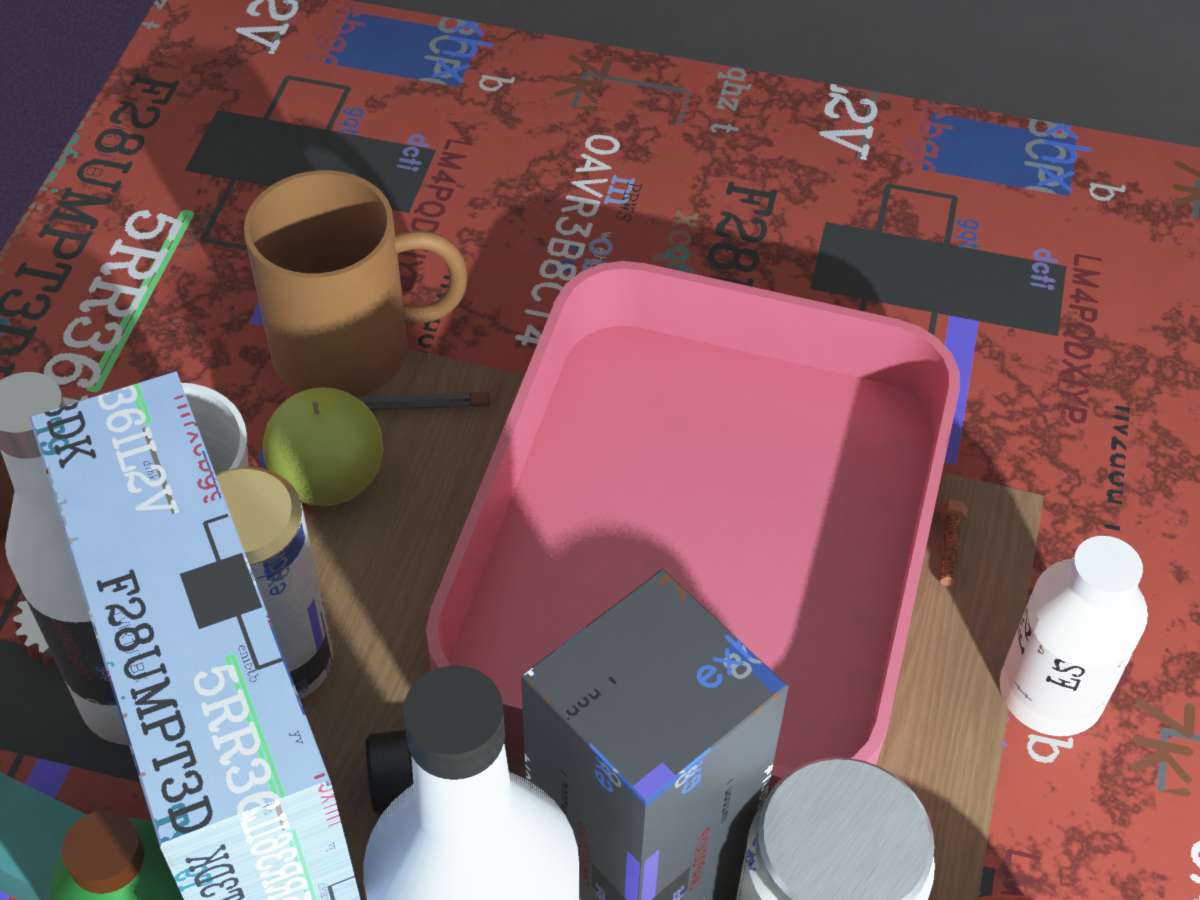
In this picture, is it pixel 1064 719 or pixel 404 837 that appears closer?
pixel 404 837

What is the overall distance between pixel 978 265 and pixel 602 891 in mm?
491

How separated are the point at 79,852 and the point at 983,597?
46.3cm

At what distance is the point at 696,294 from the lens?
0.97 meters

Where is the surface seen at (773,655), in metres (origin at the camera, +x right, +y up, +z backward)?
(0.087, -0.103, -0.880)

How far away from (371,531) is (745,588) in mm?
199

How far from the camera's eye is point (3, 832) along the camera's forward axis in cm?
78.3

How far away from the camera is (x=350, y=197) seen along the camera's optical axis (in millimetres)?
951

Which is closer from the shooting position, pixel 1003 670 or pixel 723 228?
pixel 1003 670

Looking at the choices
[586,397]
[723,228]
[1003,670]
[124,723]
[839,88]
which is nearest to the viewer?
[124,723]

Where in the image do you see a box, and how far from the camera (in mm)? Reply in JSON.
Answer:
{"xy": [192, 652], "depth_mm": 565}

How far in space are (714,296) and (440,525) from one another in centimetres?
19.8

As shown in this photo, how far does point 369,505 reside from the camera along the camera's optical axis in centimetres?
93.5

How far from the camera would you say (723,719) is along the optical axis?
0.64 metres

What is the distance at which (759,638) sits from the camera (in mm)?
885

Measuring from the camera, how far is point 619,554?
0.92 m

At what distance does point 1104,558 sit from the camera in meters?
0.78

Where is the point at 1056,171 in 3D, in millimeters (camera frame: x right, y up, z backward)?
(285, 174, -1093)
